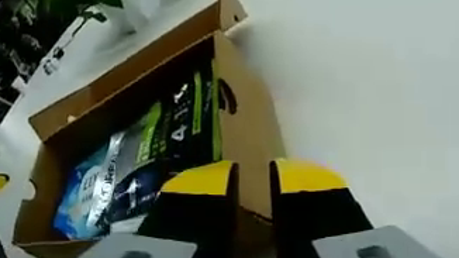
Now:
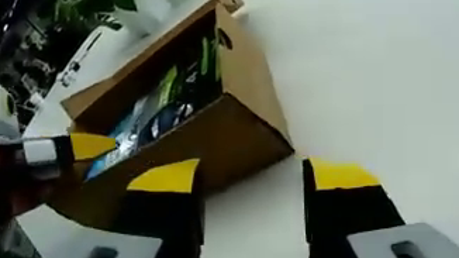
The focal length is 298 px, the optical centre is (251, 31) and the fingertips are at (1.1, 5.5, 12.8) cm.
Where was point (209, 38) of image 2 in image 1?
[203, 75]
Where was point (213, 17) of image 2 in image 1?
[210, 49]
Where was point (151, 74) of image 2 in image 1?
[130, 104]
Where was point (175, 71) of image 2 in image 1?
[159, 109]
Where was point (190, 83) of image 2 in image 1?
[177, 142]
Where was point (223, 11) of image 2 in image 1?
[223, 41]
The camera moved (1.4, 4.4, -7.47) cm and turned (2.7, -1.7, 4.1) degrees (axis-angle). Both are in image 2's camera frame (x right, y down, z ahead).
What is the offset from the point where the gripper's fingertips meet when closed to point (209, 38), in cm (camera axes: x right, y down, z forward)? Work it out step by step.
Match in image 1: (203, 75)
Lens distortion: small
With the camera's turn undone = (203, 75) rotated by (-2.7, 1.7, -4.1) degrees = (215, 92)
Parallax in y = 92 - 38 = 54 px
Pixels from centre = 92 - 31 = 61 px
Depth = (focal length × move down - pixels from centre × move ahead) / parallax = (298 × 4.4 - 61 × (-7.47)) / 54 = (1311.2 - (-455.67)) / 54 = 1766.87 / 54 = 32.7 cm
Right of the camera = (x - centre x) × depth / focal length = (209 - 251) × 32.7 / 298 = -4.6 cm
Down from the camera = (y - centre y) × depth / focal length = (38 - 31) × 32.7 / 298 = 0.8 cm
Offset = (right, down, depth) - fingertips = (-4.6, 0.8, 32.7) - (1.1, 5.5, 12.8) = (-5.7, -4.7, 19.9) cm
Between the fingers? no
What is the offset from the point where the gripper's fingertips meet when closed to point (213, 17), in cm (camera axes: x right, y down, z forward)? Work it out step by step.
Match in image 1: (210, 49)
Lens distortion: small
With the camera's turn undone = (210, 49) rotated by (-2.7, 1.7, -4.1) degrees = (221, 66)
Parallax in y = 66 - 17 = 49 px
Pixels from centre = 66 - 31 = 35 px
Depth = (focal length × move down - pixels from centre × move ahead) / parallax = (298 × 4.4 - 35 × (-7.47)) / 49 = (1311.2 - (-261.45)) / 49 = 1572.65 / 49 = 32.1 cm
Right of the camera = (x - centre x) × depth / focal length = (213 - 251) × 32.1 / 298 = -4.1 cm
Down from the camera = (y - centre y) × depth / focal length = (17 - 31) × 32.1 / 298 = -1.5 cm
Offset = (right, down, depth) - fingertips = (-4.1, -1.5, 32.1) - (1.1, 5.5, 12.8) = (-5.2, -7.0, 19.3) cm
Between the fingers? no
